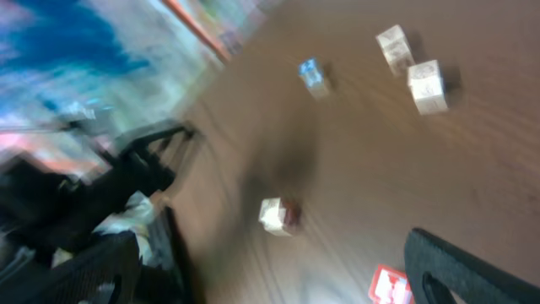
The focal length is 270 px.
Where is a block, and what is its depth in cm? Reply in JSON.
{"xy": [426, 84], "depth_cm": 30.3}
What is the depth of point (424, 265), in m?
0.080
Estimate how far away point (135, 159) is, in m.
0.301
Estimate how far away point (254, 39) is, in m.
0.734
